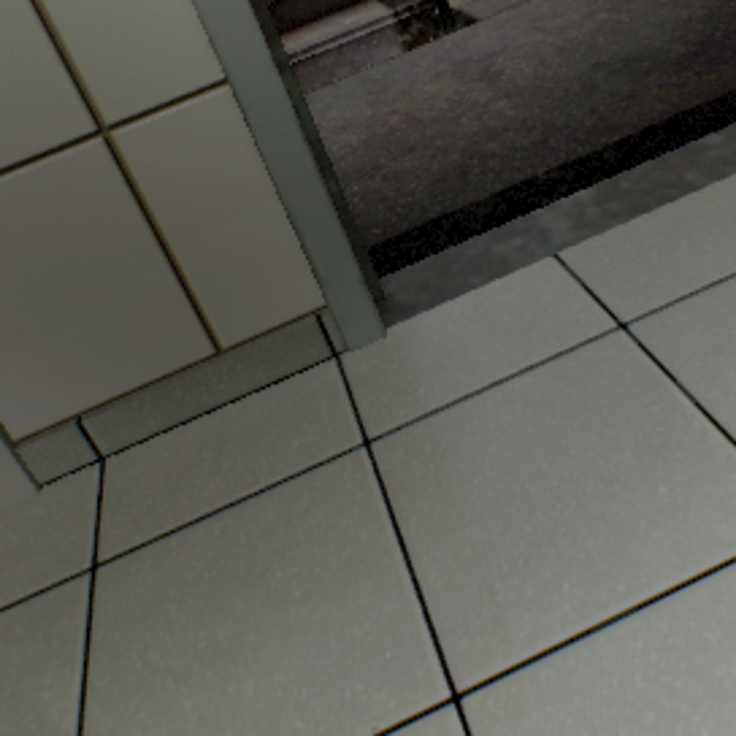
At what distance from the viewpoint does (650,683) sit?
109cm

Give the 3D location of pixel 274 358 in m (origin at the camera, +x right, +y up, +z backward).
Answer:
(-0.18, 0.03, -1.77)

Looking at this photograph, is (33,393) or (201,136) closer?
(201,136)

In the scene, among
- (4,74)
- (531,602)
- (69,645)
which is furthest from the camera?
(69,645)

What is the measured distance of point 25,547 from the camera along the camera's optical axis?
1687 millimetres

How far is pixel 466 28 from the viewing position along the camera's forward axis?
10.4ft

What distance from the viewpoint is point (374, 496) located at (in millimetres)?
1469

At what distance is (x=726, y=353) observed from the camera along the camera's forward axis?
4.67 feet

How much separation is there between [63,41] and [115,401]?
2.33ft

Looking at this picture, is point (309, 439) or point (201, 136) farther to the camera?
point (309, 439)

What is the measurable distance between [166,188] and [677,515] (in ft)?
3.26

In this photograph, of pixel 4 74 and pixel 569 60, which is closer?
pixel 4 74

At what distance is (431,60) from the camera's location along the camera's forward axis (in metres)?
3.00

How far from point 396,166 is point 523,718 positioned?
5.30 feet

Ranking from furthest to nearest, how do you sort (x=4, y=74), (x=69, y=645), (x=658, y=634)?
(x=69, y=645) > (x=4, y=74) > (x=658, y=634)

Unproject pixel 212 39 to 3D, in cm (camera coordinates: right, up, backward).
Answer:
(-26, 55, -139)

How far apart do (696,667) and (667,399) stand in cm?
44

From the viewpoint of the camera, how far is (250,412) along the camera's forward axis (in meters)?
1.76

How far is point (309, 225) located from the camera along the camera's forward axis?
1618 mm

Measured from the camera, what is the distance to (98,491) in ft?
5.71

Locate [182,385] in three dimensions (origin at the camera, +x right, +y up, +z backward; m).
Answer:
(-0.36, -0.02, -1.76)

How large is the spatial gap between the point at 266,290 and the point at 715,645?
3.23 feet

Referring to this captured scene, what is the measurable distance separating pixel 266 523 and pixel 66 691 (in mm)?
361
